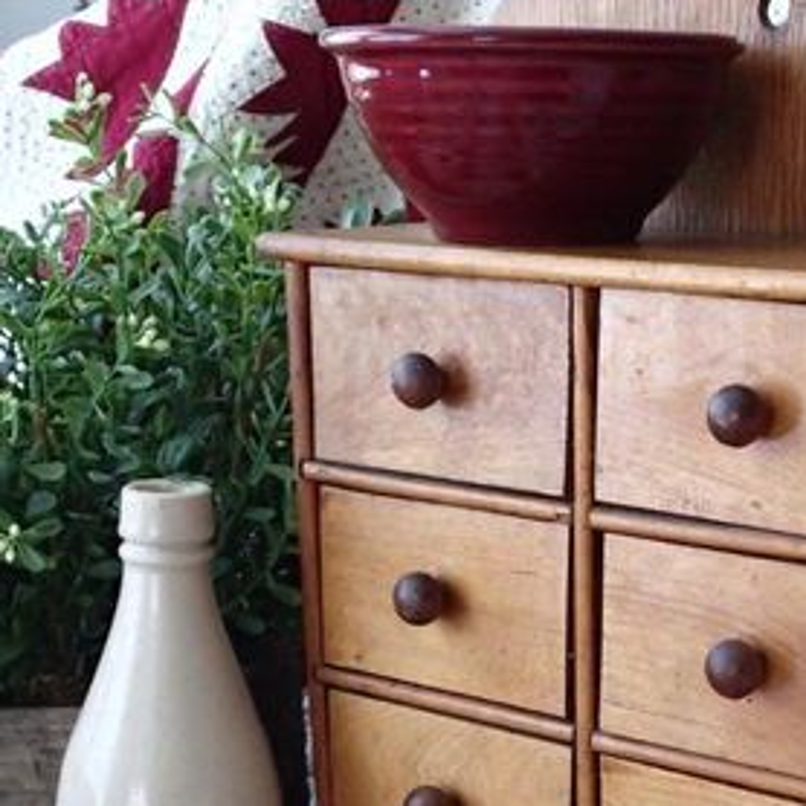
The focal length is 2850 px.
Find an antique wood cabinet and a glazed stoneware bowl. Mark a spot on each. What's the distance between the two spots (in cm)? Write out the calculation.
Antique wood cabinet: pixel (746, 601), depth ~ 89.2 cm
Glazed stoneware bowl: pixel (532, 123), depth ~ 90.0 cm
Difference across the image ~ 16.6 cm
Depth difference = 90.0 - 89.2 = 0.8 cm
Distance = sqrt(difference across the image**2 + depth difference**2) = sqrt(16.6**2 + 0.8**2) = 16.6 cm
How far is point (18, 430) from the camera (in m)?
1.019
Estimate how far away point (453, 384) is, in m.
0.936
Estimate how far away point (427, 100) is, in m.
0.906
